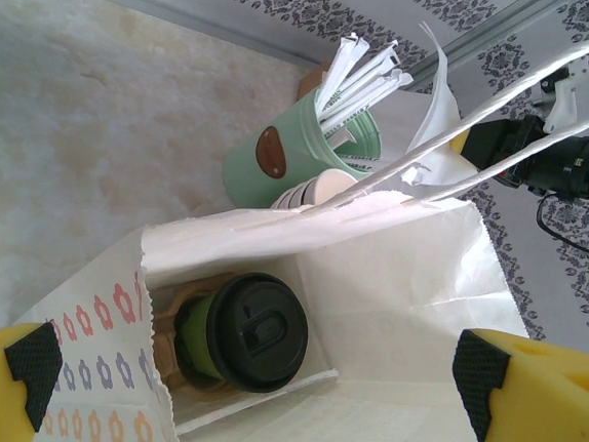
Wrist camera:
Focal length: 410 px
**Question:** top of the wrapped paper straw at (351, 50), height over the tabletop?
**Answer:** Approx. 8.2 inches.

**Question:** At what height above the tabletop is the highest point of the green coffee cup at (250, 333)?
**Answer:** Approx. 5.1 inches.

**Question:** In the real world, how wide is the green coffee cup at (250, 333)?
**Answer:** Approx. 4.2 inches.

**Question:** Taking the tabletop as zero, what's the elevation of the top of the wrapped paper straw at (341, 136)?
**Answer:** Approx. 7.3 inches.

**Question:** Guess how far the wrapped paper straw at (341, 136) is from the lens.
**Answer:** Approx. 14.0 inches.

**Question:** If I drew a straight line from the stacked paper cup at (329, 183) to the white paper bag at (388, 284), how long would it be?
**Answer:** Approx. 4.3 inches.

